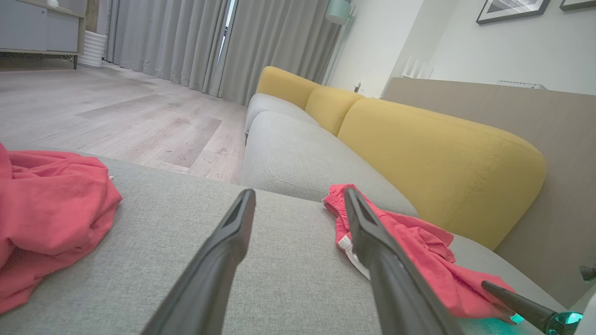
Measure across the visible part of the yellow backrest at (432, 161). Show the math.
Actual span ≈ 109.5 cm
Opposite edges: (343, 122), (530, 204)
Span in the image = √((530 − 343)² + (204 − 122)²) = 204 px
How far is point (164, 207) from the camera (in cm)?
27.8
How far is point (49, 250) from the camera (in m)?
0.147
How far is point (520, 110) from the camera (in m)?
0.861
